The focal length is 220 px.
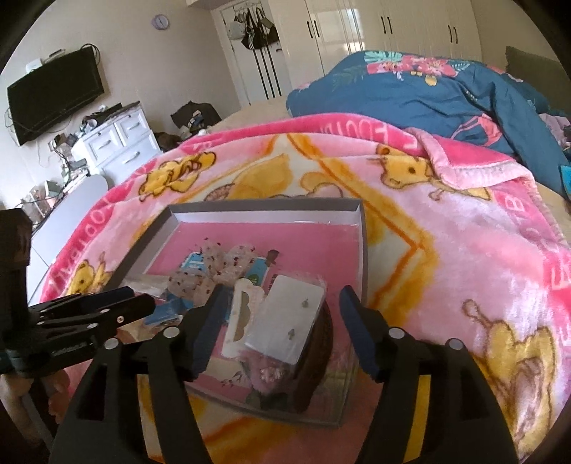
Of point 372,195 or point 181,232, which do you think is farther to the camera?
point 181,232

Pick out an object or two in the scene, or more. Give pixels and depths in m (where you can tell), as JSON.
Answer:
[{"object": "wall TV", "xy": [53, 96]}, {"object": "blue floral duvet", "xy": [410, 93], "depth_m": 0.324}, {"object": "bagged white earring card", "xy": [285, 321], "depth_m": 0.151}, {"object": "white dresser", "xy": [118, 139], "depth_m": 1.034}, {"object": "pink bear-print blanket", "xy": [445, 250], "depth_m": 0.196}, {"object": "box", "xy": [264, 207], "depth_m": 0.289}]

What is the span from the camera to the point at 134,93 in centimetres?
130.7

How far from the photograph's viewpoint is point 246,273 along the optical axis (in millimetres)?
206

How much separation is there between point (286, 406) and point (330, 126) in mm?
479

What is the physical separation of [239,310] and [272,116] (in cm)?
92.2

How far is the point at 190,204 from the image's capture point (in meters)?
0.325

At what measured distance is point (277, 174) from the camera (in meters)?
0.403

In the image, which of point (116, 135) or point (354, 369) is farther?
point (116, 135)

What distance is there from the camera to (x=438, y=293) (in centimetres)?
16.8

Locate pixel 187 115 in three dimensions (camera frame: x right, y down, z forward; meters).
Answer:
(-0.964, -1.201, 1.813)

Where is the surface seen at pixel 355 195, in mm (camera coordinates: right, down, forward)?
(106, -59, 310)

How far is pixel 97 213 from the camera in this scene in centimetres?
41.4

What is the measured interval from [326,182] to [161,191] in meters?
0.376

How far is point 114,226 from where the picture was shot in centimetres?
40.6

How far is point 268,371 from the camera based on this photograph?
13.0cm

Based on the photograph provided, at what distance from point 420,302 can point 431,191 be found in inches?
7.15

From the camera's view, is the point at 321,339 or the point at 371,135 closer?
the point at 321,339
